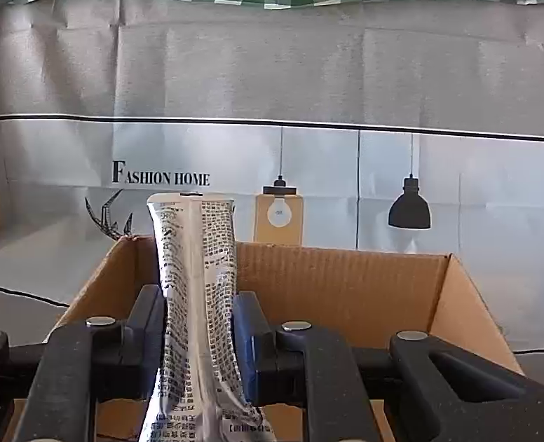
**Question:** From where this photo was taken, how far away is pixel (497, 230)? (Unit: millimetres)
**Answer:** Its depth is about 655 millimetres.

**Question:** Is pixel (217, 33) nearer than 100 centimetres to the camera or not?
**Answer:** yes

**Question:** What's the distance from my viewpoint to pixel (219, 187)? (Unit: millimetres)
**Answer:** It's 677 millimetres away.

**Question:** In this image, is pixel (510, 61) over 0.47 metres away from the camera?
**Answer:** yes

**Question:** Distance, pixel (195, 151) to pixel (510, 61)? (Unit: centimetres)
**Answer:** My estimate is 44.8 centimetres.

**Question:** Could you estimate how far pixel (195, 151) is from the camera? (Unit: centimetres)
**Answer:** 67.2 centimetres.

